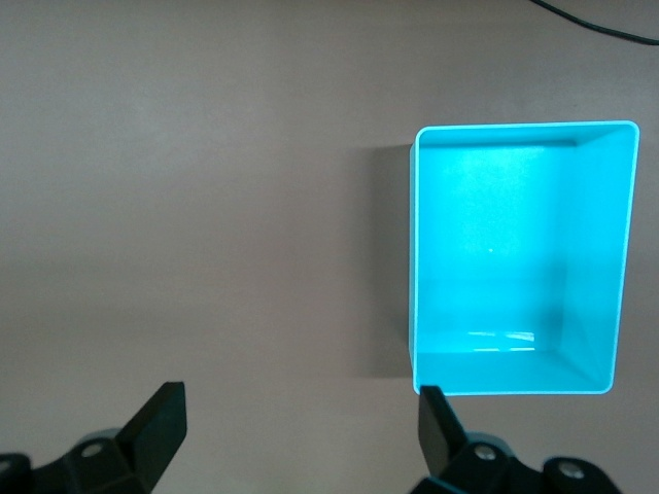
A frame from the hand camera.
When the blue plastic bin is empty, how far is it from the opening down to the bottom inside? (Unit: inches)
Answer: 4
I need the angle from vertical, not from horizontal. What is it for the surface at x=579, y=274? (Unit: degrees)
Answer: 3
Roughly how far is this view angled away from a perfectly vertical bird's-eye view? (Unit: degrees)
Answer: 10
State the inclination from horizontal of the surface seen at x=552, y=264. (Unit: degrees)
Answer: 0
